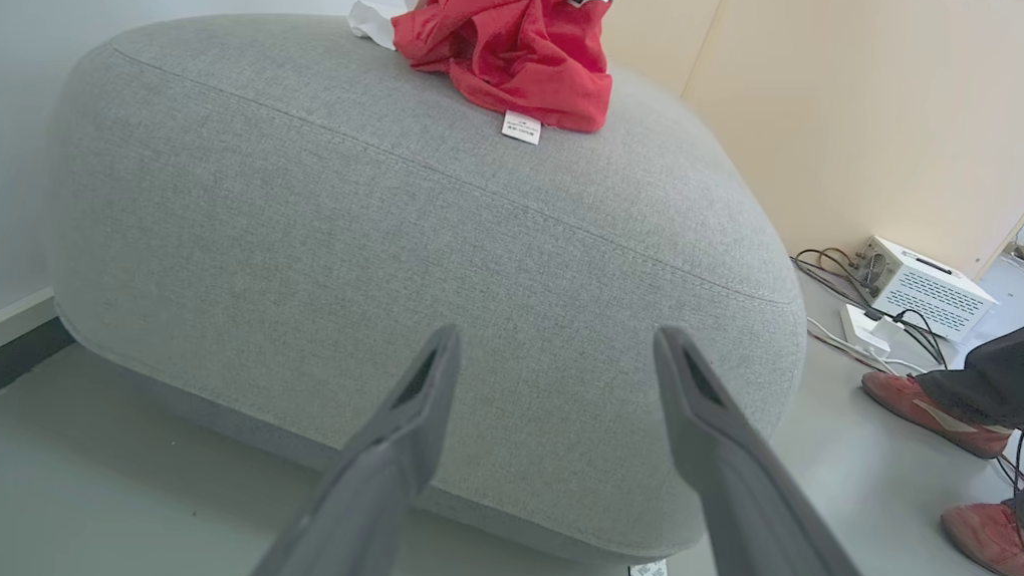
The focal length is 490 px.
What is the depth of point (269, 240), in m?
0.29
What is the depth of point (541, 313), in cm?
29.3
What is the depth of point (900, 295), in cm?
128.2
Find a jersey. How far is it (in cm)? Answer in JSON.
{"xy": [519, 37], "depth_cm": 33.2}
